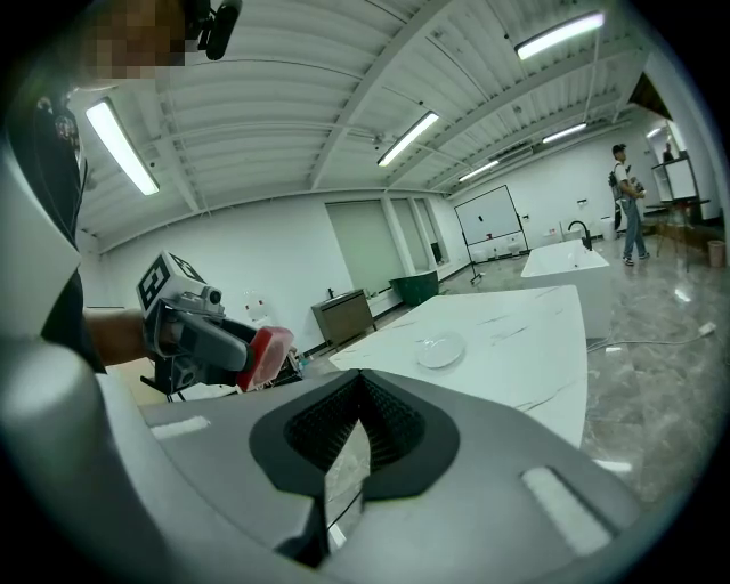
> How far away does the spot at (426, 210) sit from the point where this was shot? Give it in metres. Roughly is fine.
Around 5.0 meters
> Of the spot at (243, 299) and the spot at (335, 139), which lies nearer to the camera?
The spot at (335, 139)
> Is the spot at (274, 240) or the spot at (447, 235) the nearer one?
The spot at (274, 240)
> So how far away from us is the spot at (234, 260) in this picture? Give it in metres. Roughly is fine.
Around 2.3 meters
> What's the z-distance of the spot at (347, 325) from the camera? Give it in metres. Roughly is fine.
Around 2.7 meters
> Can you estimate how far the spot at (447, 235) is from the spot at (426, 210)? Give it in metres. Roughly is fine.
Around 1.0 meters
> Estimate how far the spot at (234, 260) lies from the spot at (243, 299) in the physical scene. Give it in metres. Roughly is fine.
Around 0.6 meters
